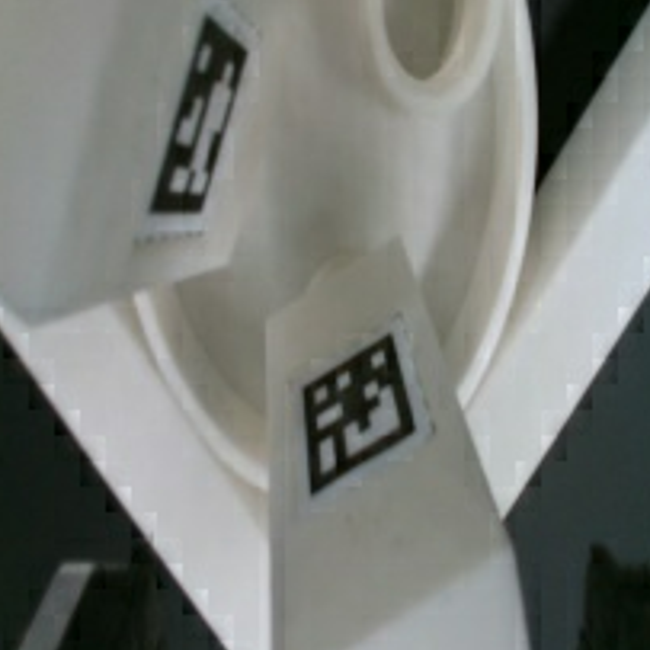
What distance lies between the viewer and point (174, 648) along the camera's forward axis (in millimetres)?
170

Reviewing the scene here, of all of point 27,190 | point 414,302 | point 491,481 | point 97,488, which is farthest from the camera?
point 97,488

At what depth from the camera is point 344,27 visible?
137 millimetres

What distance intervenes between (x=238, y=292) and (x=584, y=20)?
111 mm

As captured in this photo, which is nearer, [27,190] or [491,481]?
[27,190]

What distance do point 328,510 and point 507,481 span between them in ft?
0.223

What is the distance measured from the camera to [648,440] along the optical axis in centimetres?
16.8

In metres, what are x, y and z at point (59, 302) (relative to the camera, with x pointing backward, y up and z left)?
(-0.065, 0.002, 0.033)

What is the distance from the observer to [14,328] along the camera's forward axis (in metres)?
0.125

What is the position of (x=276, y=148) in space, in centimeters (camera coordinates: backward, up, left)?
(-14.0, 2.7, 1.3)

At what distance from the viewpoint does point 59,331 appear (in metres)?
0.125

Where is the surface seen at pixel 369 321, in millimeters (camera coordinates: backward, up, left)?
(-112, 0, -10)

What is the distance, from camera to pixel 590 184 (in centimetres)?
13.1

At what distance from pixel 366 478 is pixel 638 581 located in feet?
0.137

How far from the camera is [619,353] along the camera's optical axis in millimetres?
163

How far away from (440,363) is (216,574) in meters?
0.071

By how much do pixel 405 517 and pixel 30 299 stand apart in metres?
0.054

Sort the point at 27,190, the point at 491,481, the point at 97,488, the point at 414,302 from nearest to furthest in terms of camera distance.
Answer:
the point at 27,190 → the point at 414,302 → the point at 491,481 → the point at 97,488

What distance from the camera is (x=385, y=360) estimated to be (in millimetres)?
103

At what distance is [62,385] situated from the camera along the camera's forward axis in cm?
12.7

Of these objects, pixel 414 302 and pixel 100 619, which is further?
pixel 414 302

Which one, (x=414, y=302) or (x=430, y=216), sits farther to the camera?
(x=430, y=216)
